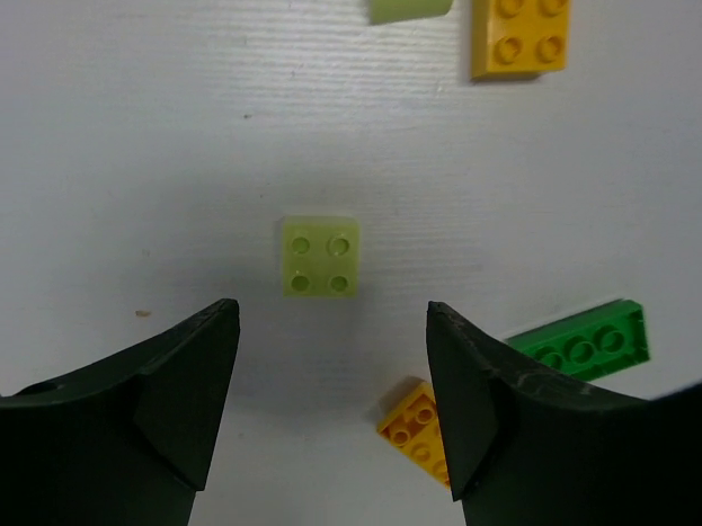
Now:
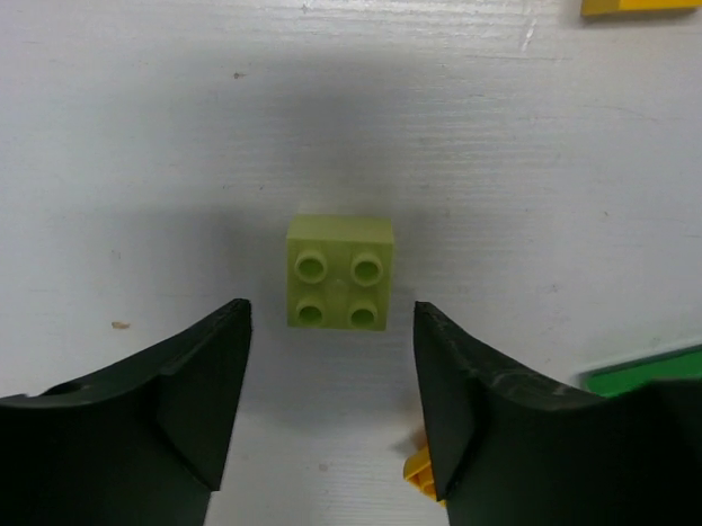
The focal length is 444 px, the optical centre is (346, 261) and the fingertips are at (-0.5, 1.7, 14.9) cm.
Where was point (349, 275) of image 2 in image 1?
[328, 250]
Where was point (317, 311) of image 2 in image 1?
[305, 280]
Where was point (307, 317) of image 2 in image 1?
[297, 285]
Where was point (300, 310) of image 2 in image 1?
[292, 279]
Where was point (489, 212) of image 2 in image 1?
[425, 210]
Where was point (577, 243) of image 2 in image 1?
[489, 231]
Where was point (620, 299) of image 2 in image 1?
[526, 273]
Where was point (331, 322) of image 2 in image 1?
[316, 289]
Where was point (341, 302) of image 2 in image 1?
[322, 272]
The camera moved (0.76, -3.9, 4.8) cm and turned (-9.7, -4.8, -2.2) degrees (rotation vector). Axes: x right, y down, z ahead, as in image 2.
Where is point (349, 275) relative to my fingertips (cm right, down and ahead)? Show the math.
Same point in image 1: (328, 250)
Lens distortion: small
Corrected for the turn = (328, 250) rotated by (9.7, 4.8, 2.2) degrees = (367, 174)
Parallax in y = 174 - 275 = -101 px
Pixels from centre = 174 - 261 = -87 px
Depth = (focal length · move down - pixels from centre · move ahead) / parallax = (444 · (-3.9) - (-87) · 4.8) / (-101) = (-1731.6 - (-417.6)) / (-101) = -1314 / (-101) = 13.0 cm
Right of the camera = (x - centre x) · depth / focal length = (349 - 346) · 13.0 / 444 = 0.1 cm
Down from the camera = (y - centre y) · depth / focal length = (275 - 261) · 13.0 / 444 = 0.4 cm
From the fingertips = (right, down, depth) - fingertips = (0.1, 0.4, 13.0) - (-0.5, 1.7, 14.9) = (0.6, -1.3, -1.9) cm
Would the fingertips close on that exact spot? no
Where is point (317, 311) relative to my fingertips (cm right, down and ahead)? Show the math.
Same point in image 1: (305, 280)
Lens distortion: small
Corrected for the turn = (305, 280) rotated by (9.7, 4.8, 2.2) degrees = (343, 204)
Parallax in y = 204 - 311 = -107 px
Pixels from centre = 204 - 261 = -57 px
Depth = (focal length · move down - pixels from centre · move ahead) / parallax = (444 · (-3.9) - (-57) · 4.8) / (-107) = (-1731.6 - (-273.6)) / (-107) = -1458 / (-107) = 13.6 cm
Right of the camera = (x - centre x) · depth / focal length = (317 - 346) · 13.6 / 444 = -0.9 cm
Down from the camera = (y - centre y) · depth / focal length = (311 - 261) · 13.6 / 444 = 1.5 cm
From the fingertips = (right, down, depth) - fingertips = (-0.9, 1.5, 13.6) - (-0.5, 1.7, 14.9) = (-0.4, -0.2, -1.3) cm
Would the fingertips close on that exact spot? maybe
